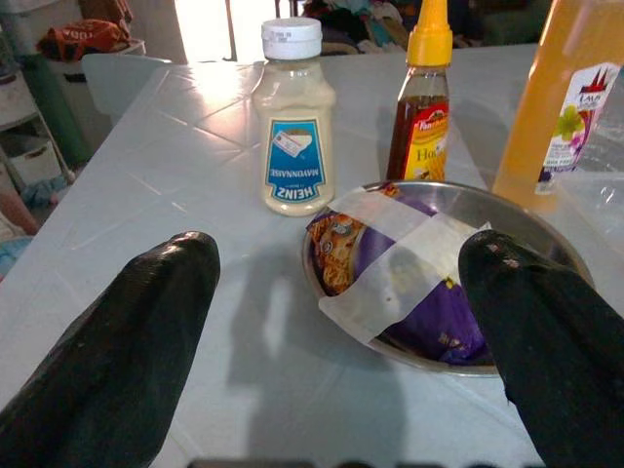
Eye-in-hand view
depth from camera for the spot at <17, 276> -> 28.2 centimetres
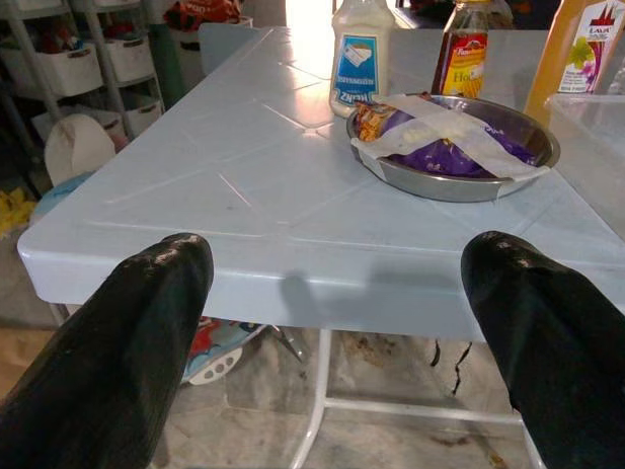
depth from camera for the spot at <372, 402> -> 85.7 centimetres
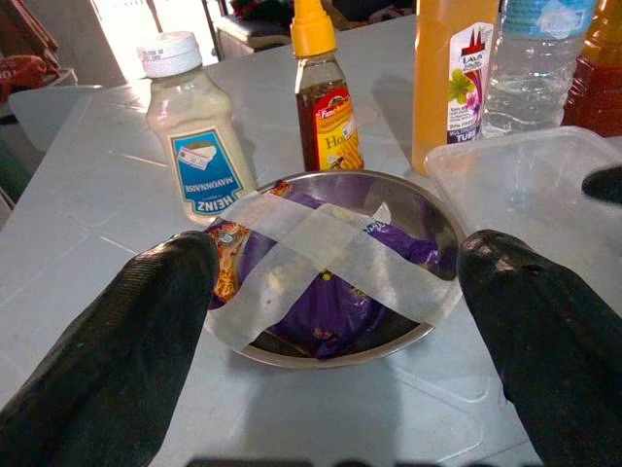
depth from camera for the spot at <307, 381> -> 20.7 centimetres
